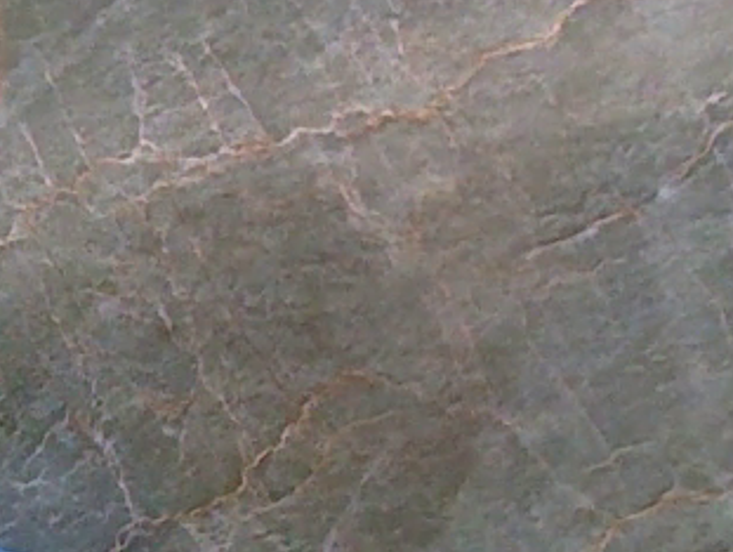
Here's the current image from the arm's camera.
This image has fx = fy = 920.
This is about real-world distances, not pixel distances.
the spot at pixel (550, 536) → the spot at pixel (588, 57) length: 2in
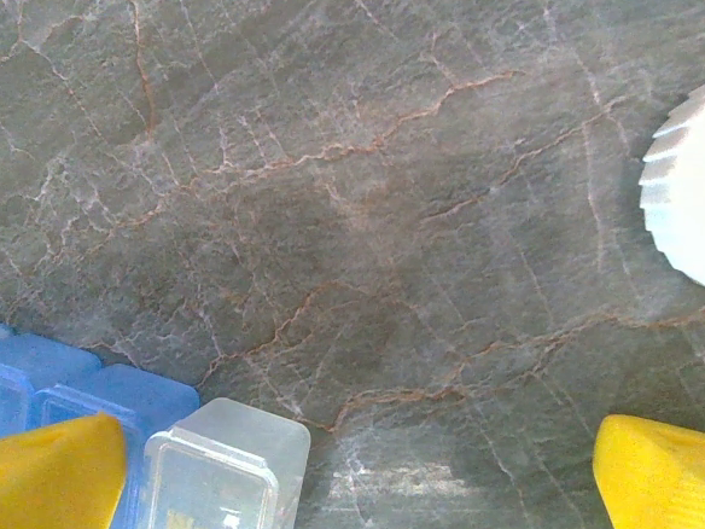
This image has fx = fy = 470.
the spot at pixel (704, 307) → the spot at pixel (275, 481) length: 3in
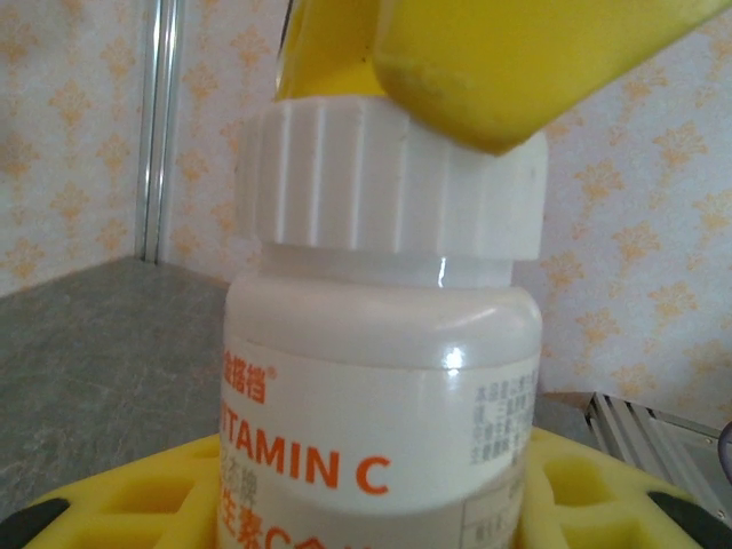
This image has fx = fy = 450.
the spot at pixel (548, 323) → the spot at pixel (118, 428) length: 21in
